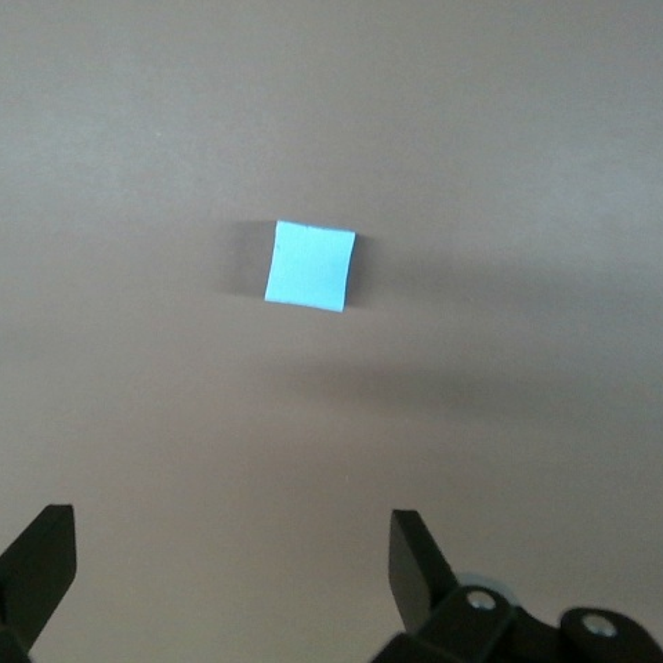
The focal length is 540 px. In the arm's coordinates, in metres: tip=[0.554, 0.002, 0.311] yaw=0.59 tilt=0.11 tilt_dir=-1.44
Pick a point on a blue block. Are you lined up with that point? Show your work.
Blue block: pixel (310, 265)
Spot straight below the gripper: (272, 340)
Gap right in the picture ≈ 0.031 m
Gap up in the picture ≈ 0.068 m
Picture right, in the arm's axes = (cos(yaw), sin(yaw)) = (cos(0.59), sin(0.59)) = (0.831, 0.556)
Picture up, in the arm's axes = (-sin(yaw), cos(yaw)) = (-0.556, 0.831)
Move = gap right × picture right + gap up × picture up = 0.031 × (0.831, 0.556) + 0.068 × (-0.556, 0.831) = (-0.012, 0.074) m
Target = tip + move = (0.554, 0.002) + (-0.012, 0.074) = (0.542, 0.076) m
Distance to move = √((-0.012)² + 0.074²) = 0.075 m
Lined up (within 0.02 m)? 0.075 ≥ 0.02, so no
